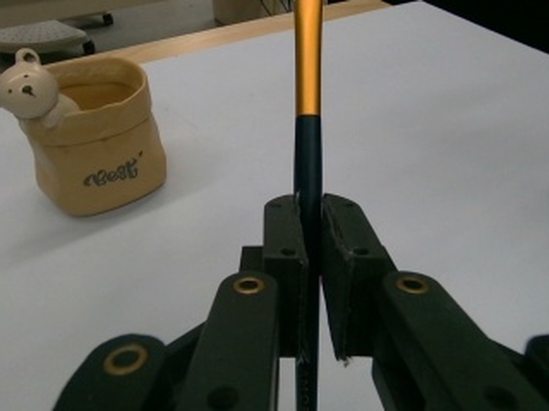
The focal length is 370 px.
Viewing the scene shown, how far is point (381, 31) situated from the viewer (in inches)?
18.77

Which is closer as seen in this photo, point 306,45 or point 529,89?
point 306,45

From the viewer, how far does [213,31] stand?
1.677 ft

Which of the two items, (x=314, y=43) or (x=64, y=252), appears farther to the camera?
(x=64, y=252)

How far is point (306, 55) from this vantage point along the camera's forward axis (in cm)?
9.6

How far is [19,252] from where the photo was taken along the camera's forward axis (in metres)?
0.229

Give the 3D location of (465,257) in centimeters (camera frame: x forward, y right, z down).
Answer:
(23.6, 12.1, 3.3)

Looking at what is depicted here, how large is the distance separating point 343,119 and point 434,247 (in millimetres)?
150

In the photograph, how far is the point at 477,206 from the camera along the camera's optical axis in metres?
0.268

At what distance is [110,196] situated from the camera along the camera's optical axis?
23.9 centimetres

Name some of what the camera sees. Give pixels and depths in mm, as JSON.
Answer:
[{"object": "slim brush", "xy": [306, 129], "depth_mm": 95}]

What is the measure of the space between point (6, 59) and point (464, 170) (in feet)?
6.383

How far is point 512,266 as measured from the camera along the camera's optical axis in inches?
9.18

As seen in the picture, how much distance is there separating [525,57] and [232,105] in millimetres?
354

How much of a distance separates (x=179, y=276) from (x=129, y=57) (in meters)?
0.339

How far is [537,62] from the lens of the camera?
427 mm

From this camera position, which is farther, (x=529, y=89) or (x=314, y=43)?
(x=529, y=89)

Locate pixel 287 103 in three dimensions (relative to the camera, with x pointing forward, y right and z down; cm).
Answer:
(35.4, 1.2, -9.7)
